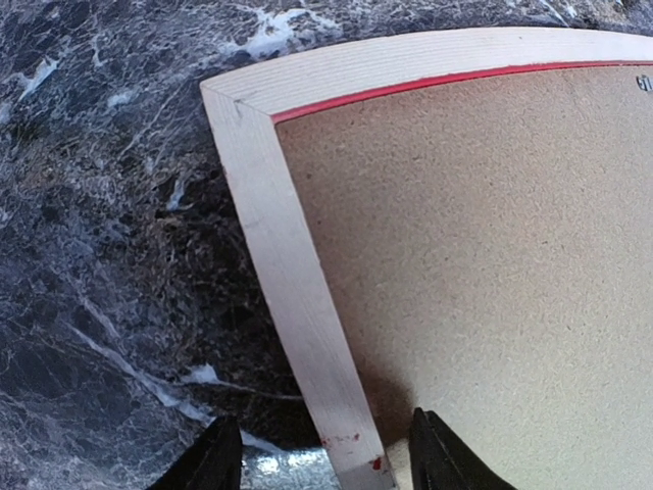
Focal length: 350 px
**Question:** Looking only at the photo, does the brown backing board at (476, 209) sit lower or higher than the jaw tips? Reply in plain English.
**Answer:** In the photo, the brown backing board at (476, 209) appears higher than the jaw tips.

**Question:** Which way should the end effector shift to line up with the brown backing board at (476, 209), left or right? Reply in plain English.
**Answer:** From the hand's current position, the brown backing board at (476, 209) is to the right.

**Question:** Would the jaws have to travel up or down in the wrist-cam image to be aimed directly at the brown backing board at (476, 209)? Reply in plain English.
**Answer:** To face the brown backing board at (476, 209) head-on, the arm should shift in its camera frame up.

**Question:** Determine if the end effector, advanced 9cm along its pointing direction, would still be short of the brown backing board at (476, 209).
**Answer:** No

